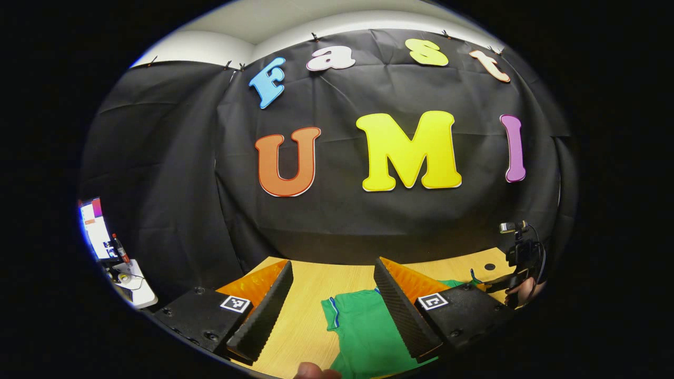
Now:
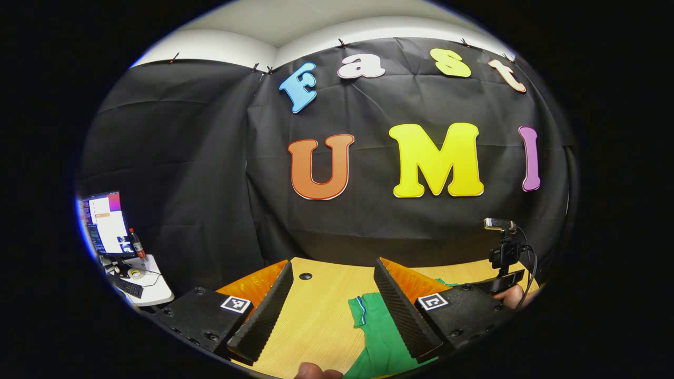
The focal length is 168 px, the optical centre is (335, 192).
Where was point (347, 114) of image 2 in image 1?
[314, 107]
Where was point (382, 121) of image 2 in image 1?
[349, 112]
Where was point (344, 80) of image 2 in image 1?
[313, 73]
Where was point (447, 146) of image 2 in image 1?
[419, 135]
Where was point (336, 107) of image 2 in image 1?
[303, 100]
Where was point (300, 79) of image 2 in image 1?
[269, 74]
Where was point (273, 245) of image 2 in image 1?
[246, 245]
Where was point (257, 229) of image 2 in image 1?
[229, 230]
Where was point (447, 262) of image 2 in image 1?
[426, 257]
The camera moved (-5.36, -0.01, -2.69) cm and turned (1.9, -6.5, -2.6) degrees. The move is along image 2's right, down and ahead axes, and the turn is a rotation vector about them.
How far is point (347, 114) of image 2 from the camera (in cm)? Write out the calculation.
Match in image 1: (314, 107)
Lens distortion: too large to triangulate
Estimated depth ≈ 69.8 cm
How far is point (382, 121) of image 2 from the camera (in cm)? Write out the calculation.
Match in image 1: (349, 112)
Lens distortion: too large to triangulate
Estimated depth ≈ 62.3 cm
